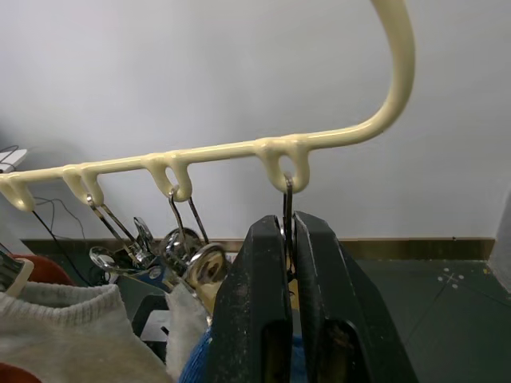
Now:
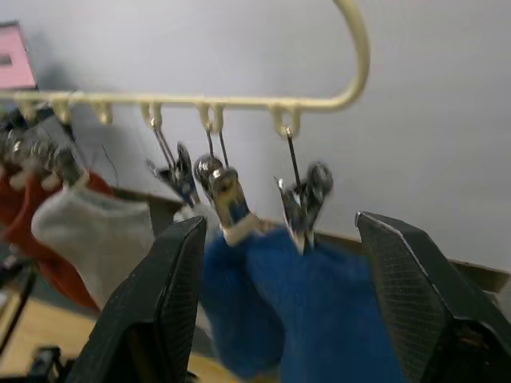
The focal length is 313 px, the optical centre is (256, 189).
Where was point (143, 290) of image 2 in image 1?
on the gripper
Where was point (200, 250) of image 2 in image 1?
on the gripper
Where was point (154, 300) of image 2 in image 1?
on the gripper
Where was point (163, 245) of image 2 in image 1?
on the gripper
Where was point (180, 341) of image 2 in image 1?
on the gripper
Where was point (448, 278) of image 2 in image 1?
on the gripper
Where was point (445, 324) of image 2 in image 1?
on the gripper
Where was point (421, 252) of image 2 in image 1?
on the gripper
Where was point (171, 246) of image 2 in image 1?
on the gripper
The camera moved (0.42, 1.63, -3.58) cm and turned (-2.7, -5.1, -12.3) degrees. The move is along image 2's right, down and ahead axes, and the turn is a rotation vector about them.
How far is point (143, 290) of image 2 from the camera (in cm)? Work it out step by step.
Match in image 1: it moves with the camera, so can't triangulate
Depth by eye ≈ 6.5 cm
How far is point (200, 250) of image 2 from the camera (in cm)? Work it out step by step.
Match in image 1: it moves with the camera, so can't triangulate
Depth by eye ≈ 9.2 cm
